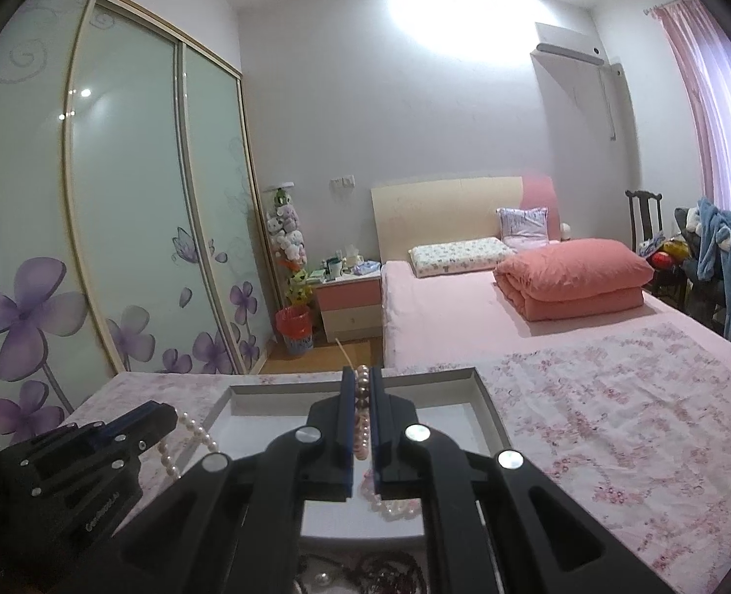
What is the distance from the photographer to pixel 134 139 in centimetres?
90.3

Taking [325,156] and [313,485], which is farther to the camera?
[325,156]

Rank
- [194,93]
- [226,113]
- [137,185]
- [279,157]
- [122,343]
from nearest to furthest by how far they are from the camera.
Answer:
[122,343] → [137,185] → [194,93] → [226,113] → [279,157]

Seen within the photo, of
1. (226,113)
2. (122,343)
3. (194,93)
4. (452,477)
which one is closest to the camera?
(452,477)

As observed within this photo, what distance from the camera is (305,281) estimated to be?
6.975 ft

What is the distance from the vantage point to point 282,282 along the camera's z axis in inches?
89.52

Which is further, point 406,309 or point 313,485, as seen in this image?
point 406,309

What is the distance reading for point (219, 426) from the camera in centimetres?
32.5

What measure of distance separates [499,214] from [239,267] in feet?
6.099

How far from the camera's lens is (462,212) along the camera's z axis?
2072mm

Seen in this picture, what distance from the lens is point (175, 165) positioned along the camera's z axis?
122.3 cm

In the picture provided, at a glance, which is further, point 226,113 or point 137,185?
point 226,113

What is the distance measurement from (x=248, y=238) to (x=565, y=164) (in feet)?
8.563

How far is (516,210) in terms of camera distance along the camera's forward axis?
1962 mm

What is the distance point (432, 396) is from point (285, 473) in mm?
307

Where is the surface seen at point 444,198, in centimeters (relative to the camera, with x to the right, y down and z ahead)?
(57.2, -71.5, 206.1)

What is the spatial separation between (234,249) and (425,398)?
1.786 metres

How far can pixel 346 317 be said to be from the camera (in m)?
2.087

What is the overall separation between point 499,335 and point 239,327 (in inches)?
57.80

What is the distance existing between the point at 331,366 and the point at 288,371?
0.962 feet

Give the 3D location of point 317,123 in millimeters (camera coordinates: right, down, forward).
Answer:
(-361, -1315, 1996)

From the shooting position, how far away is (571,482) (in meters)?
0.184

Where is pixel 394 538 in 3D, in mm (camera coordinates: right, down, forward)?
(20, 164, 155)
